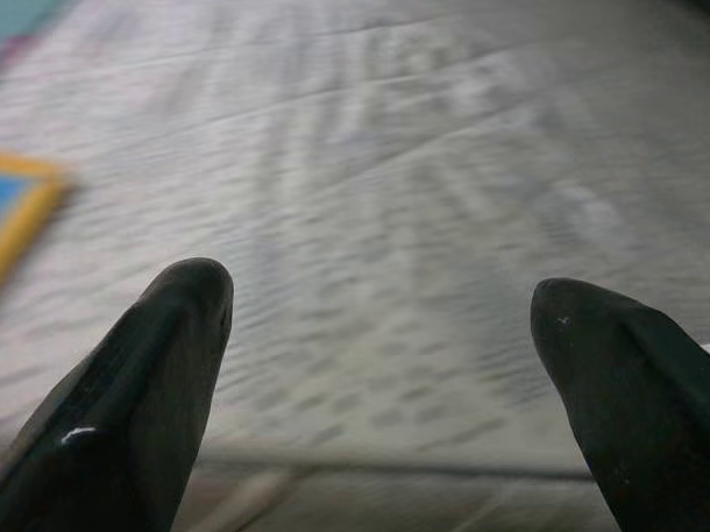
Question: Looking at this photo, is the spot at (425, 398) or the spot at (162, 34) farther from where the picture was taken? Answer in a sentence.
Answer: The spot at (162, 34) is the farther one.

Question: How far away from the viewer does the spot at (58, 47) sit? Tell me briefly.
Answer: Around 351 mm.

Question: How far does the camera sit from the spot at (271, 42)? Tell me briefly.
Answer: About 446 mm from the camera.

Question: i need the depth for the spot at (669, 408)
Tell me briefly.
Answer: Roughly 61 mm from the viewpoint.

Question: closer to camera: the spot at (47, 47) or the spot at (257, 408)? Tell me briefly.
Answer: Closer: the spot at (257, 408)

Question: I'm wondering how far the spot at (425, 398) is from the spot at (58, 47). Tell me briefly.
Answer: Best guess: 362 mm.

